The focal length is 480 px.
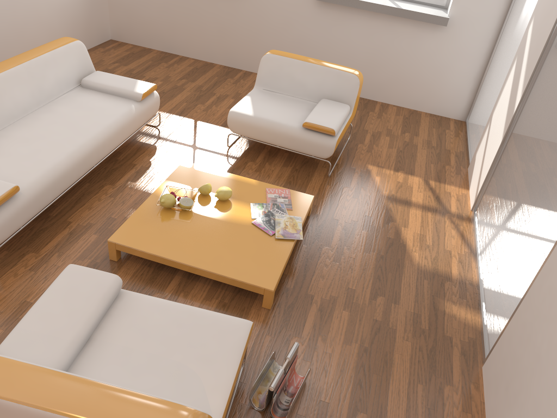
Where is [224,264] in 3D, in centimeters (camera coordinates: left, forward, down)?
(30, 271, 31)

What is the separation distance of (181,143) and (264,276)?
1.81 metres

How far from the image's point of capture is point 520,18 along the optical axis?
13.1 ft

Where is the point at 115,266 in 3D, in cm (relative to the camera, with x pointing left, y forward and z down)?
(95, 281, 33)

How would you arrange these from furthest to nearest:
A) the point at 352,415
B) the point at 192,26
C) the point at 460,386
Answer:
the point at 192,26 → the point at 460,386 → the point at 352,415

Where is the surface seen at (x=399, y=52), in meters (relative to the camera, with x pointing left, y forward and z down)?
(-1.26, 5.03, -1.63)

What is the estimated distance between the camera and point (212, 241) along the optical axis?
2858 millimetres

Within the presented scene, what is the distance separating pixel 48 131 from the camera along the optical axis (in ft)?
10.6

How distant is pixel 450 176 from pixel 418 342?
1.99 metres

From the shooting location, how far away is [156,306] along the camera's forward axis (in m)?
2.14

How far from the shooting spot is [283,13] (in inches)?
203

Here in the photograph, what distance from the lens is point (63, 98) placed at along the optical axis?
144 inches

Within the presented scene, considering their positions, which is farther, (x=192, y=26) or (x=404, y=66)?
(x=192, y=26)

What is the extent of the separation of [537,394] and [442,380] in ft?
2.10

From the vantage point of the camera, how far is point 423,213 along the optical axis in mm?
3672

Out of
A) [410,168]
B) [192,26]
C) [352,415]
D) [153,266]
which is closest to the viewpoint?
[352,415]

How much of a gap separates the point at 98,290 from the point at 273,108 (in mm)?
2383

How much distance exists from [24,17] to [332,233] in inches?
140

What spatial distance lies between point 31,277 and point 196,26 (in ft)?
12.4

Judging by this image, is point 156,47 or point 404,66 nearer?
point 404,66

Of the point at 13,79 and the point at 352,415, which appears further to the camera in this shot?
the point at 13,79

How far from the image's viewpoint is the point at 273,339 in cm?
252

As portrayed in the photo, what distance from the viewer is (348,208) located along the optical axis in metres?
3.59
